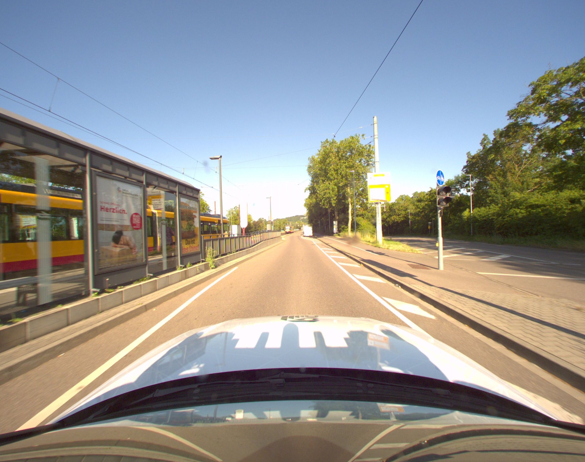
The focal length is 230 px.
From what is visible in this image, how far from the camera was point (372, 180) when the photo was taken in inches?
809

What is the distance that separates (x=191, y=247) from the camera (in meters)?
7.54

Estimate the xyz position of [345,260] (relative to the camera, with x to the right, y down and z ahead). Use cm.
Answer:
(271, 148, 1178)

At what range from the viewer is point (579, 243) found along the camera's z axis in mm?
13507

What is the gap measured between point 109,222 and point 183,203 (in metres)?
2.79

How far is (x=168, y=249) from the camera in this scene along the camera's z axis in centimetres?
626

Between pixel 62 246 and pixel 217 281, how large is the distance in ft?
24.5

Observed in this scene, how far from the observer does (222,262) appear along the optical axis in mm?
9814

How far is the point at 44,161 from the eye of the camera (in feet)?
11.2

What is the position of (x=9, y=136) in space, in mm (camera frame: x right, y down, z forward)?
(-3626, -1197, 2991)

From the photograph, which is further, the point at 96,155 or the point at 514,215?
the point at 514,215

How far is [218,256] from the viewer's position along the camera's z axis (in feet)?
31.9

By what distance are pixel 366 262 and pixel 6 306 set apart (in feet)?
32.1

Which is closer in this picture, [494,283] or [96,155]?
[96,155]

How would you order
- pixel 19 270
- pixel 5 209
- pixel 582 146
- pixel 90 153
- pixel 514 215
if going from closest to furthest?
pixel 90 153, pixel 19 270, pixel 5 209, pixel 582 146, pixel 514 215

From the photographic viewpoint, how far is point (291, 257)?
13371 millimetres

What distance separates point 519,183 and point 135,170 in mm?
41505

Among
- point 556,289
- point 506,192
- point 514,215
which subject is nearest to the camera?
point 556,289

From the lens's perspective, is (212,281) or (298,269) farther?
(298,269)

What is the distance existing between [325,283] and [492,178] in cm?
3870

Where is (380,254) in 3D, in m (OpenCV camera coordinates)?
(5.42, 1.39, 14.00)

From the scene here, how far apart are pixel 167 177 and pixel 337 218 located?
41.7 metres

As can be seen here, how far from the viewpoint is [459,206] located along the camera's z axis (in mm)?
51214
